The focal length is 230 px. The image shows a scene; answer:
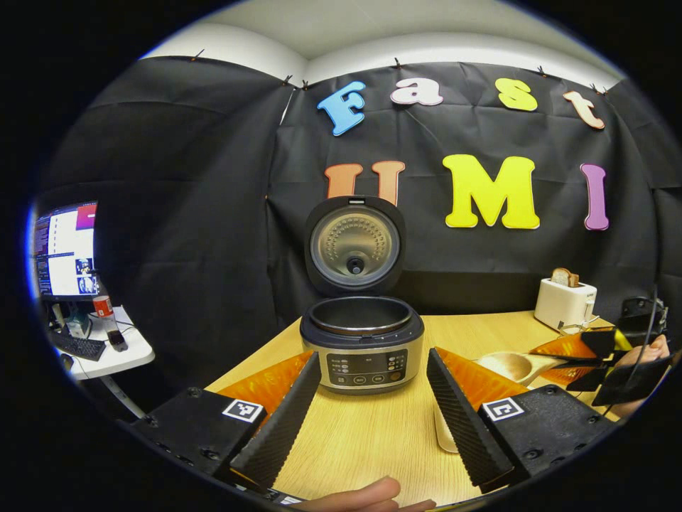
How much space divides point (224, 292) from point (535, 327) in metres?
1.08

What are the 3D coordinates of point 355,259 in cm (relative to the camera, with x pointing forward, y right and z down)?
(48.7, 3.1, 0.8)

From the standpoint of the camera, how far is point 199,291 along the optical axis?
72.2cm

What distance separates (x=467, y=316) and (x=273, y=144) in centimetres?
116.0

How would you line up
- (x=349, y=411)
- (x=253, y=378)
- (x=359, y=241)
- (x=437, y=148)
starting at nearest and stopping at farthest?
(x=253, y=378)
(x=349, y=411)
(x=359, y=241)
(x=437, y=148)

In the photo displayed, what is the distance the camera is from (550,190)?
469 millimetres

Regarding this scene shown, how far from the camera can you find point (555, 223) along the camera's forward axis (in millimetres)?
477

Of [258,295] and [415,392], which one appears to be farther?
[258,295]

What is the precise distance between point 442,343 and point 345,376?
33.0 centimetres

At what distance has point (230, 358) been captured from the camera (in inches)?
30.67

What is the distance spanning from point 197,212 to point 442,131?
95.9 cm

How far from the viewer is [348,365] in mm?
283

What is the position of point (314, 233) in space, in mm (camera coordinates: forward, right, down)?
(463, -56, -52)

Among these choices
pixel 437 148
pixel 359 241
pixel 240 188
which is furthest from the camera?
pixel 240 188

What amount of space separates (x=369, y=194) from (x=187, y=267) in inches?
29.06

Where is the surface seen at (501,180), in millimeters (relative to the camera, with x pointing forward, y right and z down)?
(555, 507, -288)

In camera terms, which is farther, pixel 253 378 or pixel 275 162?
pixel 275 162

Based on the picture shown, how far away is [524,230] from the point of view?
1.778 ft

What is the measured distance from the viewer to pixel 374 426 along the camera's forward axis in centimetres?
22.9

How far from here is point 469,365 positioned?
0.10m

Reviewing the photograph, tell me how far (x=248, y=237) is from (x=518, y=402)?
3.107ft

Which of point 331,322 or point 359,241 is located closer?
point 331,322

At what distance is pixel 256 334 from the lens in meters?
0.87
